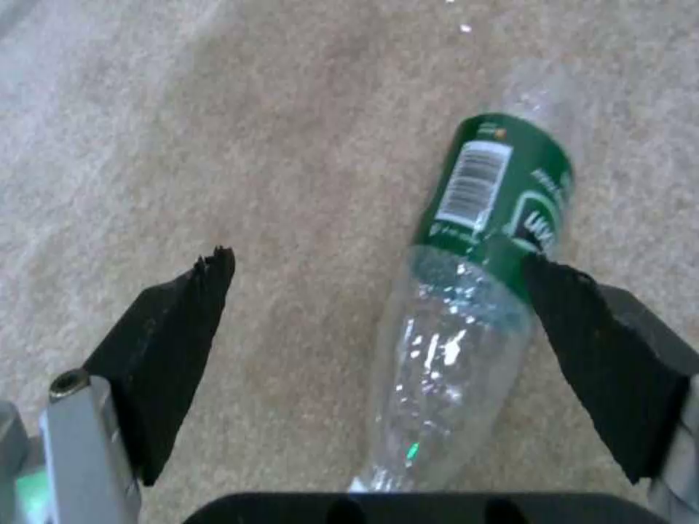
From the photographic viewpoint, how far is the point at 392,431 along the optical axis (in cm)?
15.0

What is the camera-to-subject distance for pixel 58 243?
287mm

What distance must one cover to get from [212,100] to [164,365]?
0.272 m

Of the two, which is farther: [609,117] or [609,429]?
[609,117]

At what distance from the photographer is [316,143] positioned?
0.861ft

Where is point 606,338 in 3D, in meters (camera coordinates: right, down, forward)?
(0.062, 0.014, 0.086)

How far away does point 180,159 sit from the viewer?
0.291m

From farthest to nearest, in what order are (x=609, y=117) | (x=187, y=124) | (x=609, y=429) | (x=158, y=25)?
(x=158, y=25)
(x=187, y=124)
(x=609, y=117)
(x=609, y=429)

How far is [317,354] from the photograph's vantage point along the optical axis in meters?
0.201

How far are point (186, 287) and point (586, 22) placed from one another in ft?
0.941

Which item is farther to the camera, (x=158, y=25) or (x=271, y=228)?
(x=158, y=25)

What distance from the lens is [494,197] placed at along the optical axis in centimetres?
15.0

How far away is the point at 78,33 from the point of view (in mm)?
418

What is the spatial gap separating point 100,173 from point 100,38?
174 millimetres

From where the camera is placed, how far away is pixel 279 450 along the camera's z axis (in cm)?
18.6

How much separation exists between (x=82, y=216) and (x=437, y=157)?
287 millimetres

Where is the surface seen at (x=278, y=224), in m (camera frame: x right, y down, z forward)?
(-0.049, -0.018, 0.242)

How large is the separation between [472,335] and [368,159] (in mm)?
132

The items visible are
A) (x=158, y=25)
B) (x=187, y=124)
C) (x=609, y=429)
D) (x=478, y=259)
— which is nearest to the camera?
(x=609, y=429)

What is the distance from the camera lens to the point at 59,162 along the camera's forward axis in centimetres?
32.9

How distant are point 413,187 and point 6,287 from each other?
32.3cm

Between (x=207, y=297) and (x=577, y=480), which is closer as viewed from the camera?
(x=207, y=297)

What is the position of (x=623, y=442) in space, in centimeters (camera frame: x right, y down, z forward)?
(6.3, 3.2, 8.2)
